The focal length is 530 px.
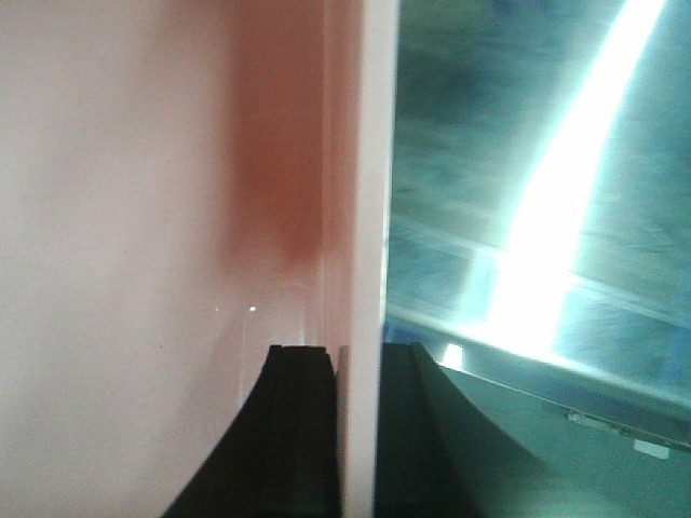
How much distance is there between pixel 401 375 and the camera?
0.097 meters

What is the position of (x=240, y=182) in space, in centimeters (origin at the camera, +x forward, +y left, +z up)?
(17.8, 3.5, 1.9)

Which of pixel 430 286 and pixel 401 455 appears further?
pixel 430 286

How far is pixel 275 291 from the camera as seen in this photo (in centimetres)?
18.6

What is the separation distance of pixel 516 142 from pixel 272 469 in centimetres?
21.0

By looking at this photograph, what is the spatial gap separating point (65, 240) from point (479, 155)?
174 millimetres

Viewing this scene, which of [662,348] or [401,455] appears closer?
[401,455]

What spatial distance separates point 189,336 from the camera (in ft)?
0.603

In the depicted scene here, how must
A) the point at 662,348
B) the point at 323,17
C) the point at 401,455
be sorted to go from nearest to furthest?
1. the point at 401,455
2. the point at 323,17
3. the point at 662,348

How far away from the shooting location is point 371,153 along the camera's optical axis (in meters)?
0.084

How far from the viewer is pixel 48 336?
0.178 metres

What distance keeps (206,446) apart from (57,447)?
0.049 metres

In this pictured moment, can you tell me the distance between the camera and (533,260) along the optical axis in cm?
24.0

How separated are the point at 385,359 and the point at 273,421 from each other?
2.7 cm

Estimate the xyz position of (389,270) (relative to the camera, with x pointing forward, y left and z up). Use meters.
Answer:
(0.226, -0.019, -0.012)

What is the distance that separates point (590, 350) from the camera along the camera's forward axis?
0.742 ft

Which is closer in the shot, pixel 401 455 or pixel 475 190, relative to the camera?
pixel 401 455

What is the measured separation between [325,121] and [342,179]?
0.025m

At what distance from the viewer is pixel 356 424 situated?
7.6 cm

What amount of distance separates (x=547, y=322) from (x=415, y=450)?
0.168m

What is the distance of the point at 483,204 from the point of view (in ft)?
0.805

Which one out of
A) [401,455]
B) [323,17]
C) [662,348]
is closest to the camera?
[401,455]

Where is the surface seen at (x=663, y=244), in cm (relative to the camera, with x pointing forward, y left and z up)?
(24.0, -14.2, -0.1)
